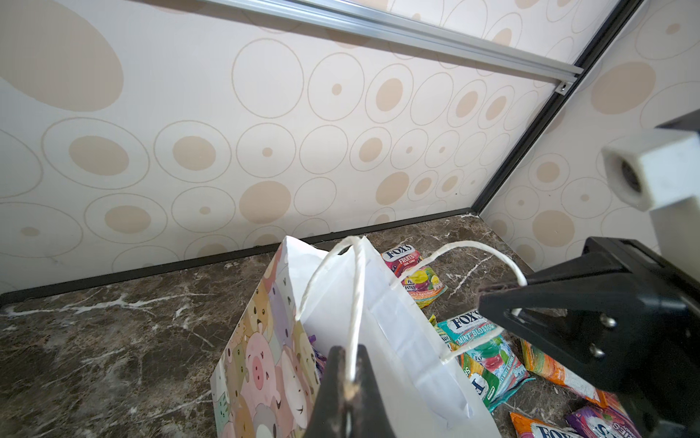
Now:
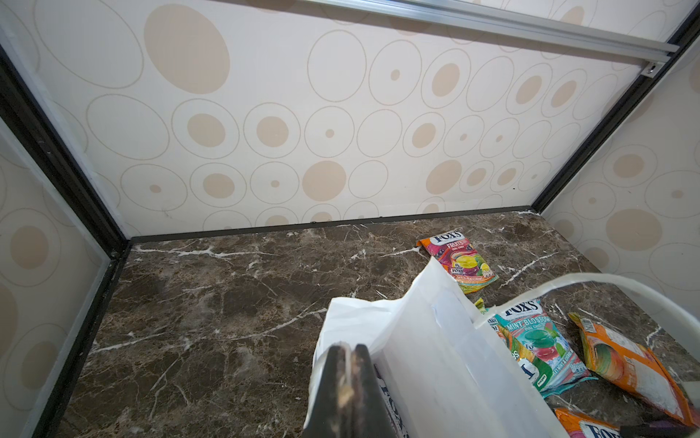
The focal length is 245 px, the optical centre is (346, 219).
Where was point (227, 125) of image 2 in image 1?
[130, 148]
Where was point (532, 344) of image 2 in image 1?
[480, 355]
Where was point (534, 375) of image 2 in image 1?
[484, 388]
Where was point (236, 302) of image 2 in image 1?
[160, 365]
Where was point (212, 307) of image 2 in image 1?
[125, 379]
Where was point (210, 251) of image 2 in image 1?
[122, 301]
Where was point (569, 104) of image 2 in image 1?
[500, 117]
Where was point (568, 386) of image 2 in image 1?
[513, 392]
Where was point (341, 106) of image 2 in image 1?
[278, 123]
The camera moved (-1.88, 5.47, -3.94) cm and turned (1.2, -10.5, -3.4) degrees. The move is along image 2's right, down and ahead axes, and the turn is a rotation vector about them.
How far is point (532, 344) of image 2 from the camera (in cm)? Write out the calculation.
Same point in image 1: (480, 355)
Lens distortion: small, but non-square pixels can throw off triangulation
Estimated depth ≈ 44.8 cm
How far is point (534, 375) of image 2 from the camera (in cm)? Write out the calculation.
Same point in image 1: (484, 388)
Lens distortion: small, but non-square pixels can throw off triangulation
Estimated depth ≈ 40.4 cm
